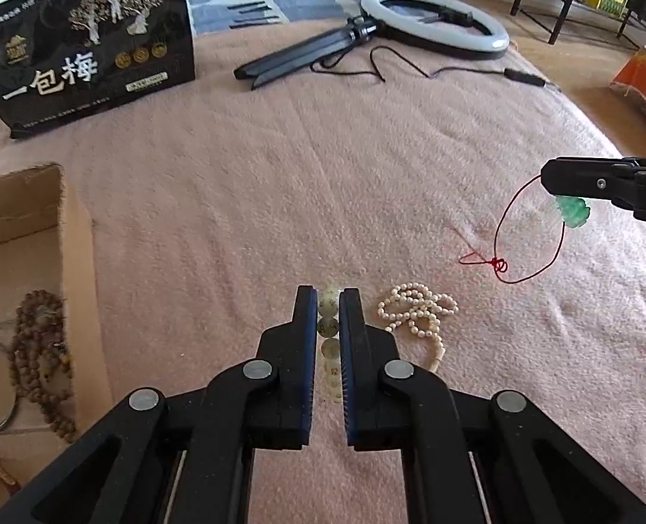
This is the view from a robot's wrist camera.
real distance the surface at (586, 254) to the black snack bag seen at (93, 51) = 20 inches
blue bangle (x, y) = not visible
